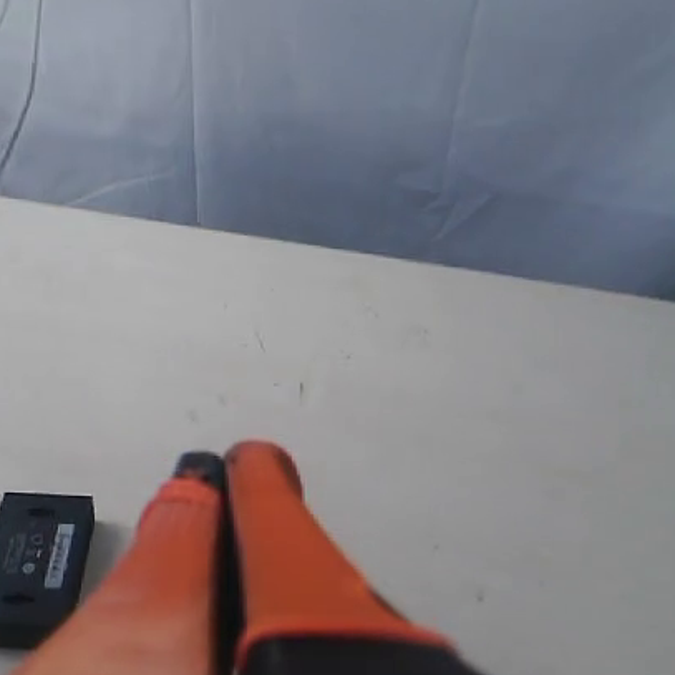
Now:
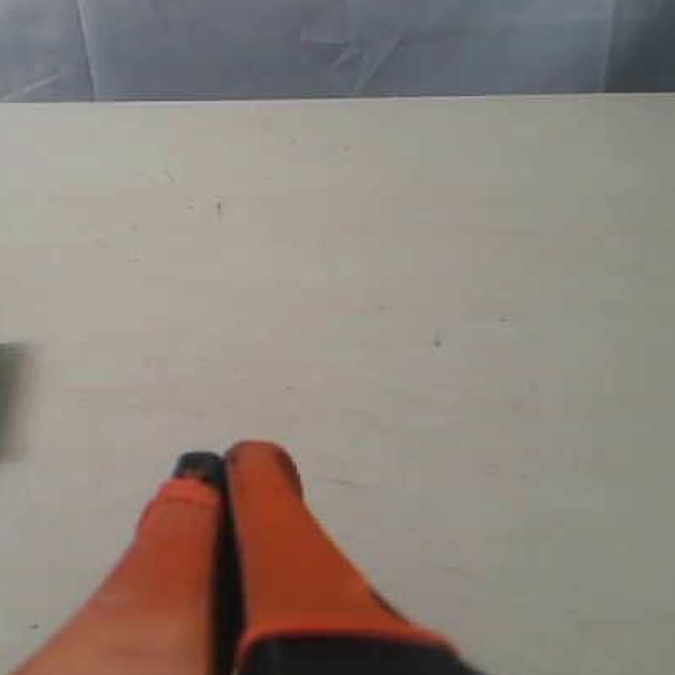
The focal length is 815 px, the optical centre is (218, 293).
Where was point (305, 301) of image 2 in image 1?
[369, 521]
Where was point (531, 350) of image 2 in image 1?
[563, 622]
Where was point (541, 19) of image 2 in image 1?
[632, 204]
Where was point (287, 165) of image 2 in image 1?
[369, 344]
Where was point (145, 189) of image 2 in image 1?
[237, 352]
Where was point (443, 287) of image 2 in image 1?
[495, 529]
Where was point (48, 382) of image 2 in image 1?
hidden
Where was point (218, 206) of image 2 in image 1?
[301, 386]
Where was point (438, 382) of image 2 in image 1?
[476, 643]
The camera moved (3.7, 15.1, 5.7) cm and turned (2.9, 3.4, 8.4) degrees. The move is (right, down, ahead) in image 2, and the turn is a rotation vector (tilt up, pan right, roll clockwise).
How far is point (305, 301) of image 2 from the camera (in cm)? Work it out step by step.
Match in image 1: (369, 521)
Lens distortion: small
Without the rotation = (369, 521) rotated by (-2.9, -3.4, -8.4) degrees = (356, 542)
Disparity in y = 542 − 301 = 241 px
Pixels from centre = 542 − 293 = 249 px
Depth = (focal length × move down − pixels from centre × move ahead) / disparity = (815 × 15.1 − 249 × 5.7) / 241 = (12306.5 − 1419.3) / 241 = 10887.2 / 241 = 45.2 cm
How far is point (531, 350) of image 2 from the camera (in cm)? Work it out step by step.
Match in image 1: (563, 622)
Lens distortion: small
Without the rotation = (563, 622) rotated by (-2.9, -3.4, -8.4) degrees = (560, 611)
Disparity in y = 611 − 350 = 261 px
Pixels from centre = 611 − 293 = 318 px
Depth = (focal length × move down − pixels from centre × move ahead) / disparity = (815 × 15.1 − 318 × 5.7) / 261 = (12306.5 − 1812.6) / 261 = 10493.9 / 261 = 40.2 cm
